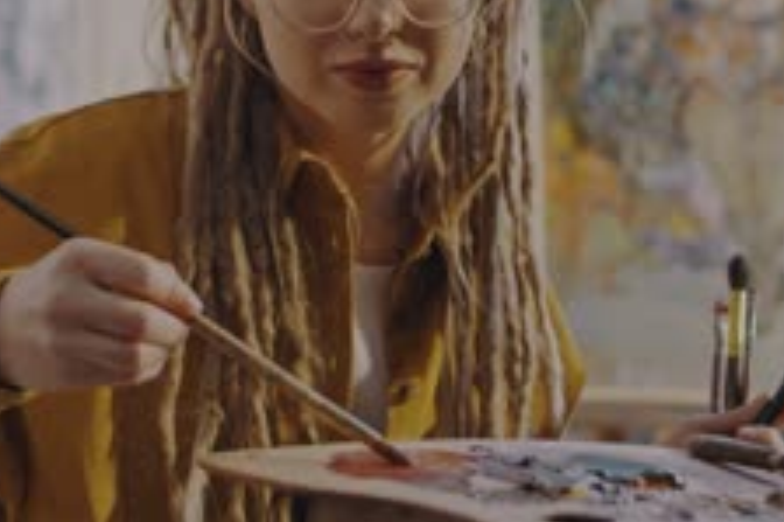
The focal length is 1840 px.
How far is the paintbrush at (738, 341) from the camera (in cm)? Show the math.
Edges: (741, 253), (736, 408)
Physical span parallel to the image plane ~ 9.6 cm
Span in pixels = sqrt((741 - 736)**2 + (408 - 253)**2) = 155 px
Distance from the camera = focal length * physical span / span in pixels = 1840 * 9.6 / 155 = 114.0 cm
